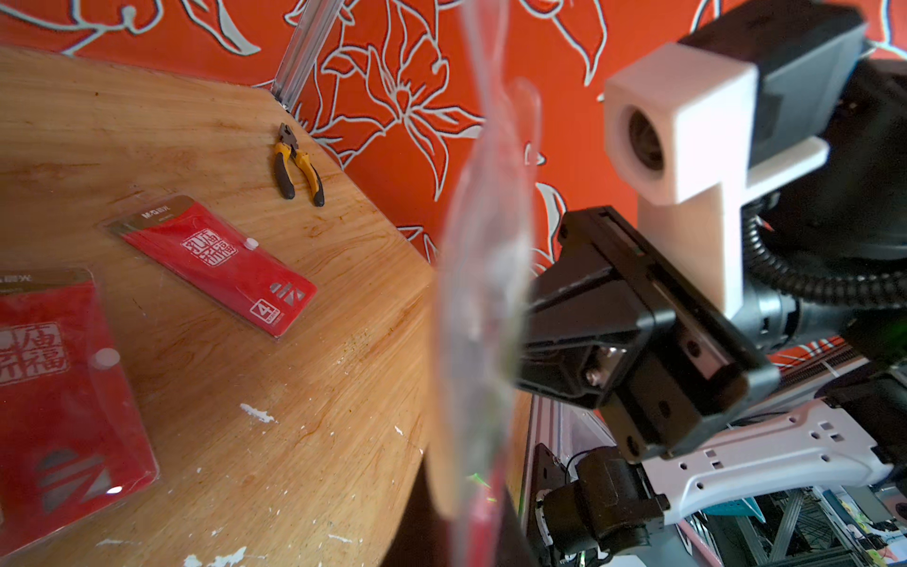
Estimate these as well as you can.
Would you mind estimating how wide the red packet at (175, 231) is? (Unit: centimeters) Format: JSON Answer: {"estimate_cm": 7.4}
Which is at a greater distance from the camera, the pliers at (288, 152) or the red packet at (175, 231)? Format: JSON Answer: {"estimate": "pliers"}
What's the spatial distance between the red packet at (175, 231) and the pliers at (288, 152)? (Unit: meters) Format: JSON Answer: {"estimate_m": 0.226}
